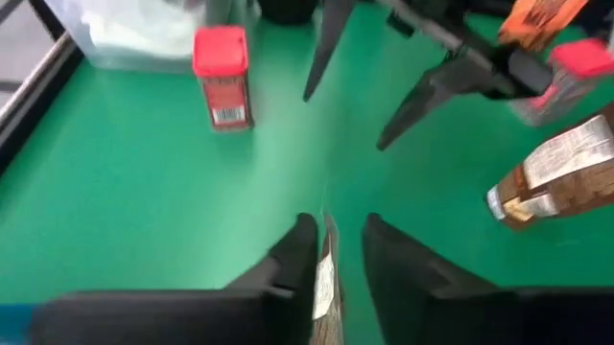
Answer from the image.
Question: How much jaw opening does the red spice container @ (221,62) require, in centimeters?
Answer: approx. 4.2 centimeters

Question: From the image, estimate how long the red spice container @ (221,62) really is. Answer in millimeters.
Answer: approx. 103 millimeters

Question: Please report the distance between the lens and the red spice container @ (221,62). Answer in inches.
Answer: approx. 11.0 inches

